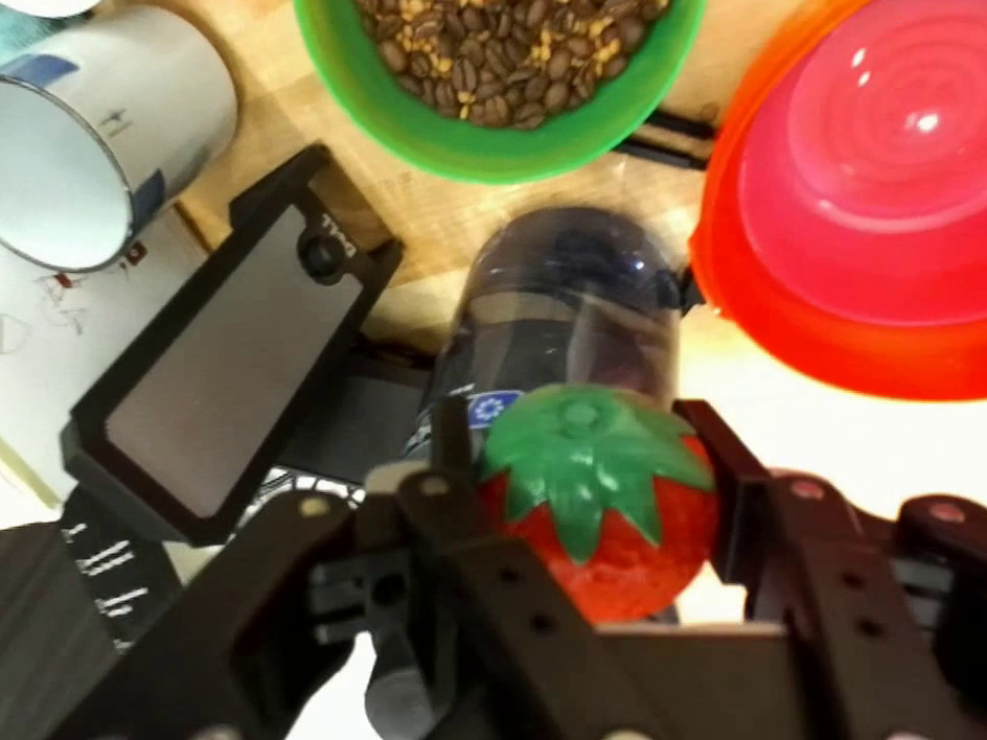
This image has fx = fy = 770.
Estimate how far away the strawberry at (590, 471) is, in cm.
13.9
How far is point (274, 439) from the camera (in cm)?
27.1
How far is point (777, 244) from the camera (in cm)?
27.8
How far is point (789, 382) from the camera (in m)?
0.349
